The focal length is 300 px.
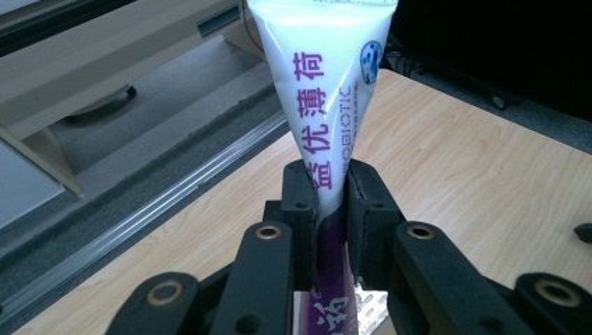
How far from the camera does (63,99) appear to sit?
1.087 metres

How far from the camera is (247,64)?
69.04 inches

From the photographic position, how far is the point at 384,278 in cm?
8.2

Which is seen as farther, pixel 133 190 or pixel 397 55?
pixel 397 55

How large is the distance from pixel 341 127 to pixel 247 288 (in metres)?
0.048

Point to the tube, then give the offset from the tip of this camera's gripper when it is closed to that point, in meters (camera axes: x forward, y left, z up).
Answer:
(321, 91), offset (-0.035, 0.003, 0.027)

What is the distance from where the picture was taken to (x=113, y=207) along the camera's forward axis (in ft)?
4.017

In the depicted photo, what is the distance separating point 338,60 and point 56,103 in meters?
1.347

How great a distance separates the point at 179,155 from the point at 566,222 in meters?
1.319

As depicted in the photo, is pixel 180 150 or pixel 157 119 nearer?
pixel 180 150

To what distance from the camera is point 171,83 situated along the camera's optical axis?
5.700ft

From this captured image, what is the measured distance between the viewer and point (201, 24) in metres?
1.285

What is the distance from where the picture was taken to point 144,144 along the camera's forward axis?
1438 millimetres

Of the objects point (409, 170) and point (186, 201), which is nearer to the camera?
point (409, 170)

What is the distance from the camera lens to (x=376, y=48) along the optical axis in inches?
2.99

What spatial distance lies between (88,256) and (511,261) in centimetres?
126.9

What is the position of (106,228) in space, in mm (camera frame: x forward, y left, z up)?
(1166, 734, -234)

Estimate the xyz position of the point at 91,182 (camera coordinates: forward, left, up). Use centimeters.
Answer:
(132.7, 90.4, -6.4)
